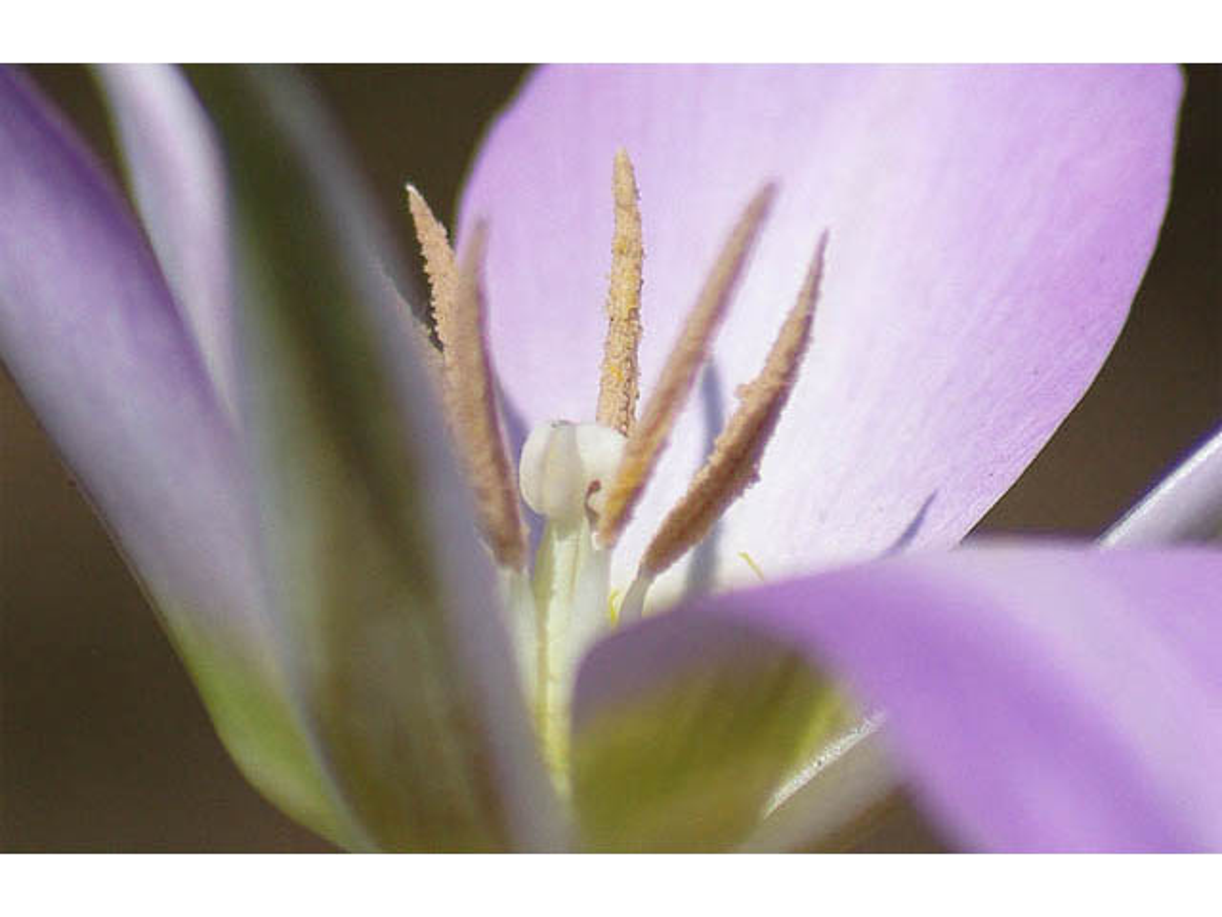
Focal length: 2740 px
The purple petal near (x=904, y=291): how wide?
Around 19 millimeters.
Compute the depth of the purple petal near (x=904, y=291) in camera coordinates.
Around 79 millimeters.
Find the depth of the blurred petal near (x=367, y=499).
Around 60 millimeters.
